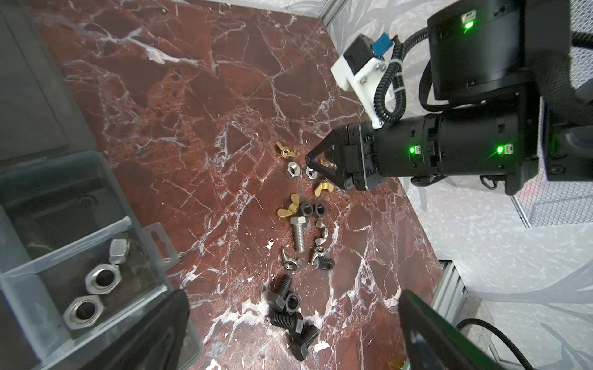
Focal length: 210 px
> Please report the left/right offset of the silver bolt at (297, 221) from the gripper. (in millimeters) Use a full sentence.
Relative to the jaws, the side-to-side position of the silver bolt at (297, 221) is 6 millimetres to the right.
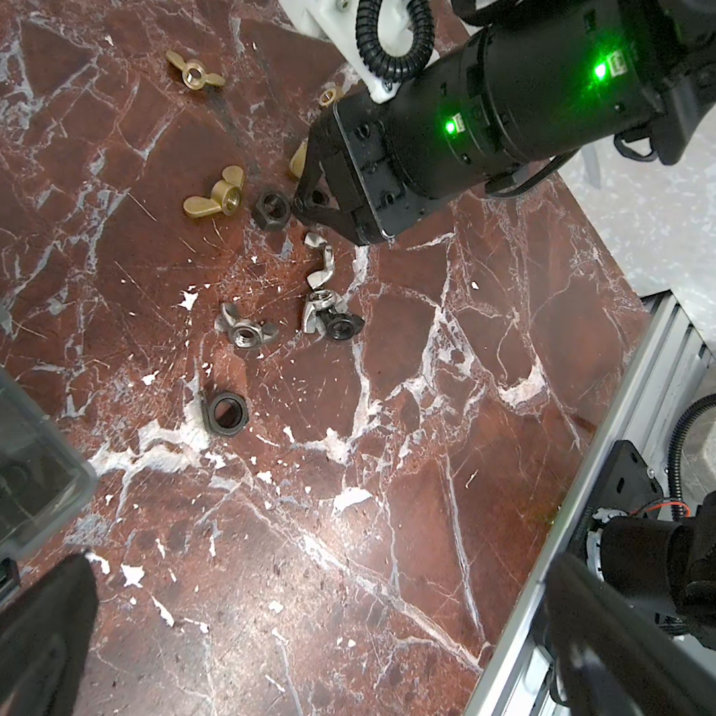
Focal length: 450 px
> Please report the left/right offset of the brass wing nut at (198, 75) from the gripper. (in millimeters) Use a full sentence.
Relative to the jaws, the side-to-side position of the brass wing nut at (198, 75) is 82 millimetres to the left.
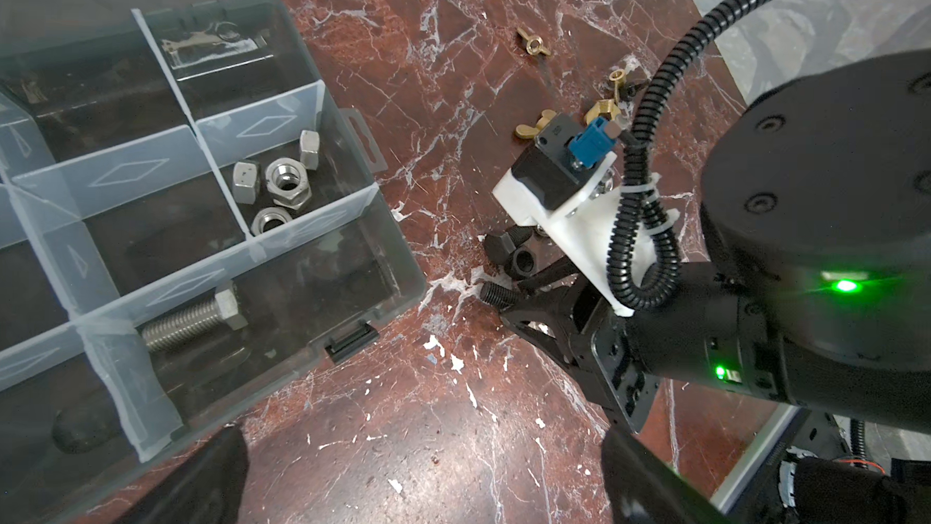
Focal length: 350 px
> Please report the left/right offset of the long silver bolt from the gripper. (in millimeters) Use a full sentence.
Relative to the jaws, the side-to-side position of the long silver bolt is 131 millimetres to the left.
